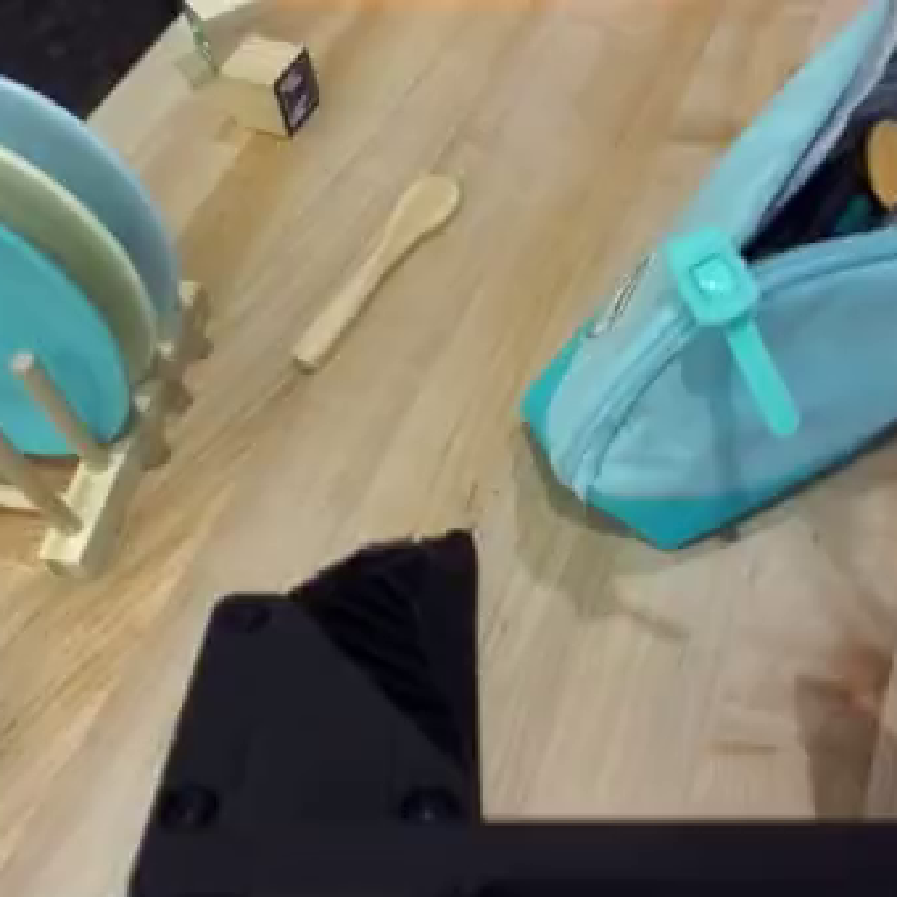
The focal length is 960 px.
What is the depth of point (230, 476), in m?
0.351
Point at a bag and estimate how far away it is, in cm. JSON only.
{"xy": [747, 365], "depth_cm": 25.3}
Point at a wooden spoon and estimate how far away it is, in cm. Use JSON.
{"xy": [426, 207], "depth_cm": 41.0}
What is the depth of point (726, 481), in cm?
30.2
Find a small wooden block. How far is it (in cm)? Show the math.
Position in the image: (267, 80)
Edges: (236, 120), (305, 51)
Size in the image = sqrt((305 - 236)^2 + (120 - 51)^2) = 98 px
Real size ≈ 4.6 cm
Depth = focal length * real size / size in the image = 960 * 4.6 / 98 = 45.1 cm
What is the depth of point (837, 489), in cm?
32.9
